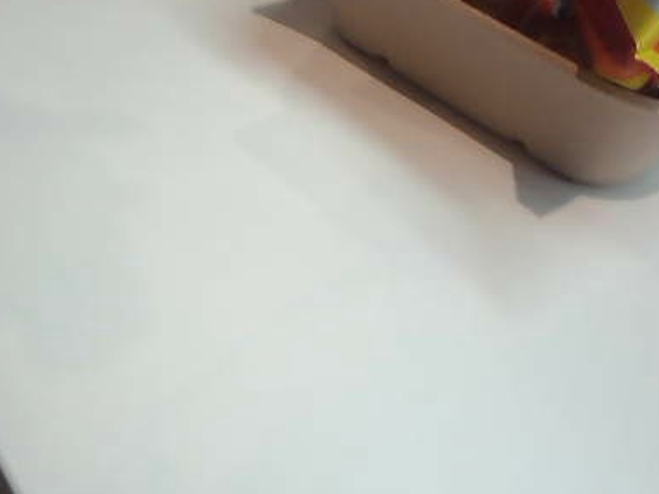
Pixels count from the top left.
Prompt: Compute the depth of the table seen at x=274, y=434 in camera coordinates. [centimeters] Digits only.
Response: 20.5

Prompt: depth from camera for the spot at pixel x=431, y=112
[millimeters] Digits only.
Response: 330

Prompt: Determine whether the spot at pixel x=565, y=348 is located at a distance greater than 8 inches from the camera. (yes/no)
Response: Yes.

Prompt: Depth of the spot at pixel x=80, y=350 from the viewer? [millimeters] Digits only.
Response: 211

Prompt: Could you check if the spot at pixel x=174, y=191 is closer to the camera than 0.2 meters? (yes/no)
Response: No.

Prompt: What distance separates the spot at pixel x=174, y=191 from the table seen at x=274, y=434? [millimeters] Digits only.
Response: 99

